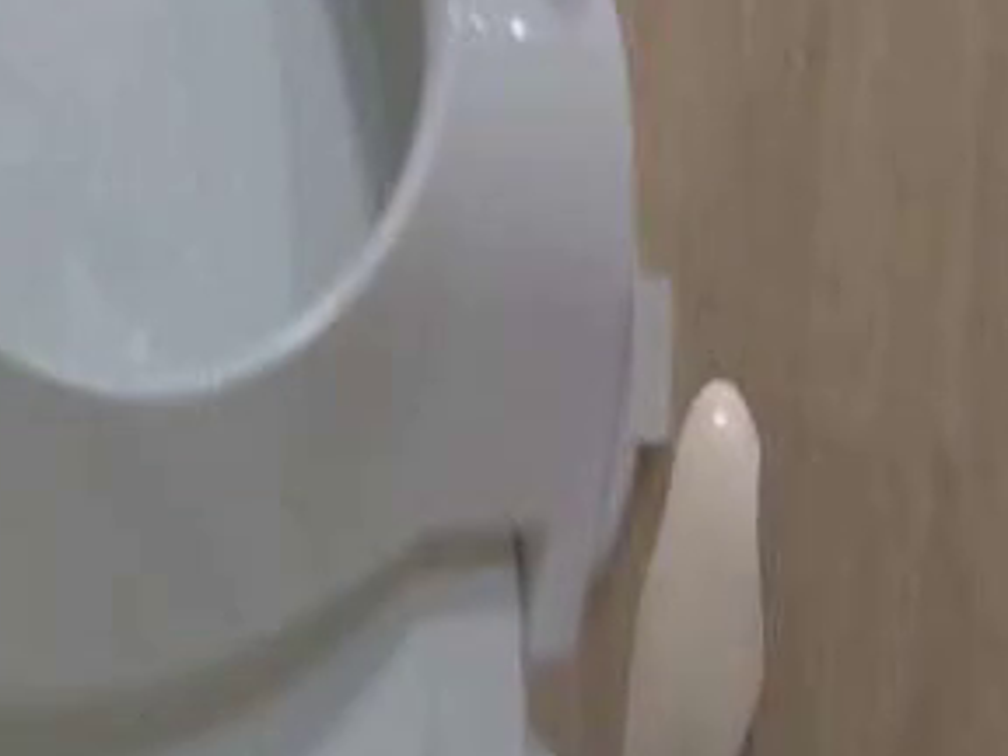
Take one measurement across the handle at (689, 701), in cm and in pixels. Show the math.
Real size ≈ 2.0 cm
Endpoints: (628, 693), (756, 710)
Size in pixels = √((756 - 628)² + (710 - 693)²) = 129 px
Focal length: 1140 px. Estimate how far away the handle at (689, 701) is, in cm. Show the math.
Distance from the camera = focal length × real size / size in pixels = 1140 × 2.0 / 129 = 17.7 cm
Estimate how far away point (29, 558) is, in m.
0.285
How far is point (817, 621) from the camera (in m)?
0.763
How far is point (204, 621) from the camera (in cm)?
33.1
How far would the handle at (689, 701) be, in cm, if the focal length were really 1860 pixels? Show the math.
Distance from the camera = focal length × real size / size in pixels = 1860 × 2.0 / 129 = 28.8 cm
